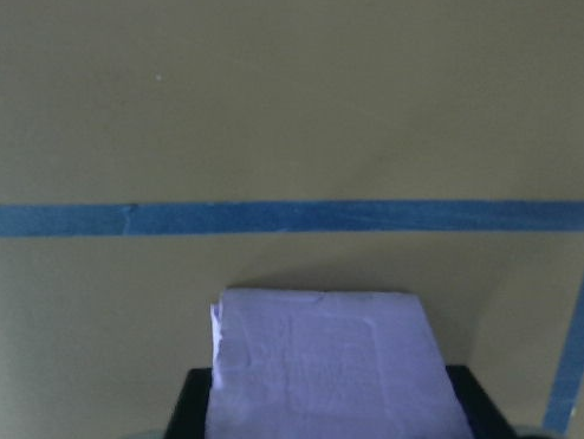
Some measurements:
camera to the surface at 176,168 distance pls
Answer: 15.2cm
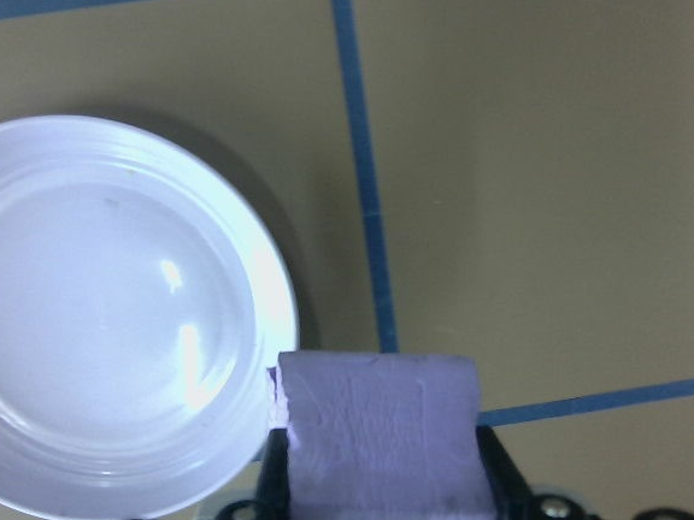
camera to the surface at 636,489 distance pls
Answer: 32.6cm
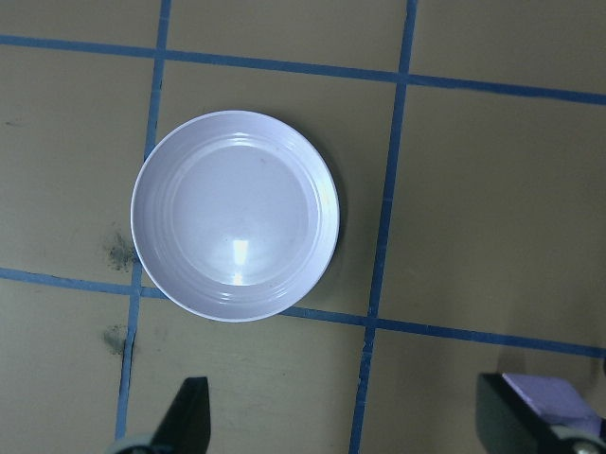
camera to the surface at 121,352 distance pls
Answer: 45.1cm
